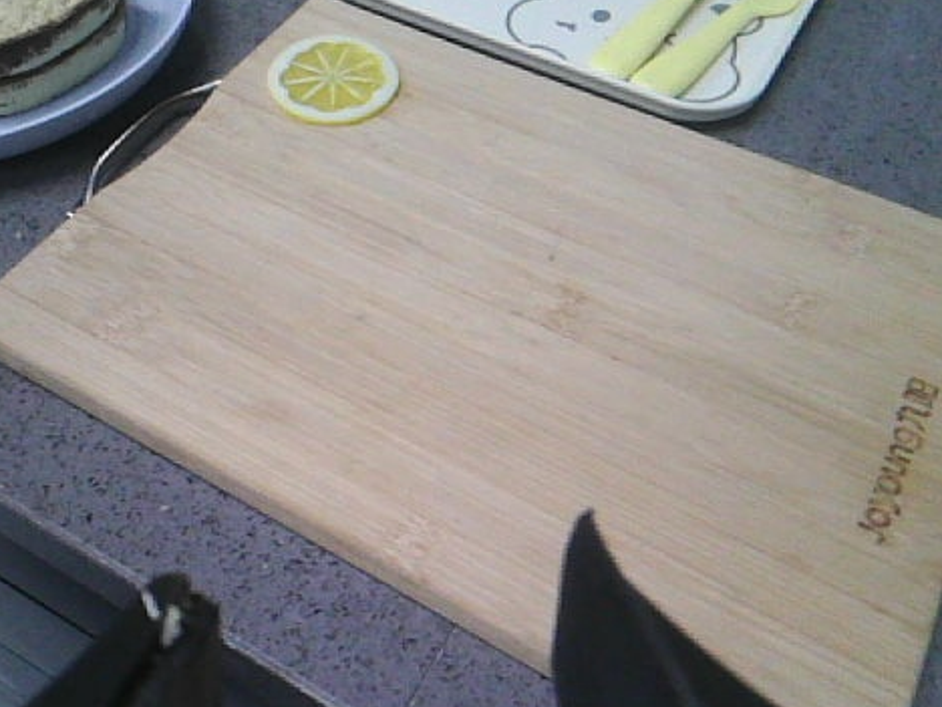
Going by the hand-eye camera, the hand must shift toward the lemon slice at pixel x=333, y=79 up.
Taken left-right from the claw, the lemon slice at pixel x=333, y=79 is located 1.8cm left.
